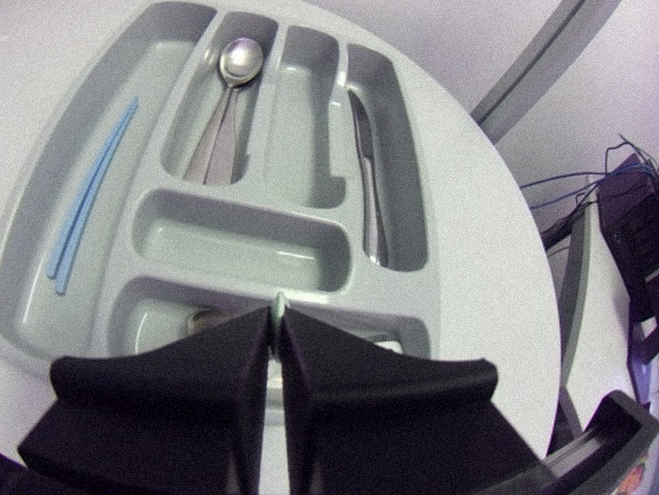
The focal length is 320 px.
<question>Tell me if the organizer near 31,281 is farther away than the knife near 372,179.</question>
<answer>No</answer>
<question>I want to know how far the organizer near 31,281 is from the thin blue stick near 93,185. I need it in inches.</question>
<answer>About 3.3 inches</answer>
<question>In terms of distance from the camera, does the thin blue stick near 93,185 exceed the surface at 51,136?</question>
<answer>Yes</answer>
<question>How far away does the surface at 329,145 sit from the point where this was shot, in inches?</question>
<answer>About 9.8 inches</answer>
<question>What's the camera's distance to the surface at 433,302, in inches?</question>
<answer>About 7.8 inches</answer>
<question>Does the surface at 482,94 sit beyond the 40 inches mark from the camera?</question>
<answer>No</answer>
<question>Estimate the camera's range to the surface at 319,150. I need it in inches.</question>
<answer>About 10.3 inches</answer>
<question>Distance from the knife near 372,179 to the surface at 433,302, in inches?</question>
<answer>About 5.0 inches</answer>
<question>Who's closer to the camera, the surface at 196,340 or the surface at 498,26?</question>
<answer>The surface at 196,340</answer>
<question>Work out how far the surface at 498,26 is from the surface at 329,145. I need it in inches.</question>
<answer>About 22.9 inches</answer>
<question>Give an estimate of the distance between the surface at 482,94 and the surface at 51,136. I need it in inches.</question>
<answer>About 32.5 inches</answer>
